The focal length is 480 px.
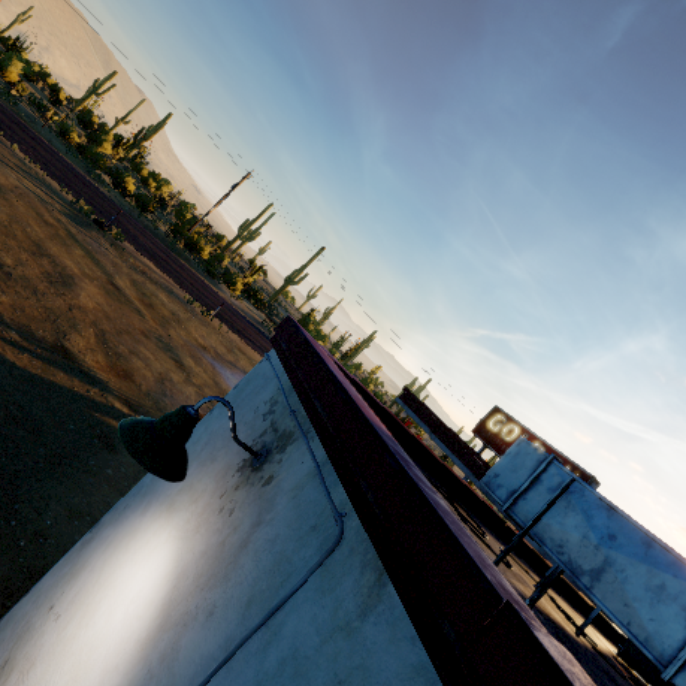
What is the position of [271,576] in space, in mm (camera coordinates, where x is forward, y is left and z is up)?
(2163, 301, -986)

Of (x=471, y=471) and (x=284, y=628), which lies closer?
(x=284, y=628)

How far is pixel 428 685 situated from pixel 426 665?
0.05m

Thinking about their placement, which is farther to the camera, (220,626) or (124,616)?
(124,616)

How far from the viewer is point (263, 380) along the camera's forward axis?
3.66 meters

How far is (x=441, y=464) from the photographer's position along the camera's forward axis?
456cm

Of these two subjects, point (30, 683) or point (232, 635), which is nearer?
point (232, 635)

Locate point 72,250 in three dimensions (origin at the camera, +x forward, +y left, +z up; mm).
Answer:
(17041, 9477, 3325)

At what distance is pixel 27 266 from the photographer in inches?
515

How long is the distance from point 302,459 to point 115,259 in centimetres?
2056

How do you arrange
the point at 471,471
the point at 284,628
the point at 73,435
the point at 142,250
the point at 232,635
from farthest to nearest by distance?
the point at 142,250 > the point at 471,471 > the point at 73,435 > the point at 232,635 > the point at 284,628

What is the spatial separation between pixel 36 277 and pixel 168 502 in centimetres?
1221

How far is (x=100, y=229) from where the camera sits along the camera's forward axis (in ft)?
72.9

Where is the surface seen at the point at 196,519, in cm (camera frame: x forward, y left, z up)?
(295, 85, -102)

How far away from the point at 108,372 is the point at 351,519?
1143 cm

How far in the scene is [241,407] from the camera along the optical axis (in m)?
3.61

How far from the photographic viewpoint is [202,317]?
2408cm

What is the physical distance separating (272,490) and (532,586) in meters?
2.57

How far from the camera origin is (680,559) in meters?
2.03

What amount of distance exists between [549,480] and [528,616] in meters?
1.37

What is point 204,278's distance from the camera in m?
35.2

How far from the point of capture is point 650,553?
6.96 feet

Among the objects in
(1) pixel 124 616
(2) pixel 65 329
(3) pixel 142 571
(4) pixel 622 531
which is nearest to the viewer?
(4) pixel 622 531
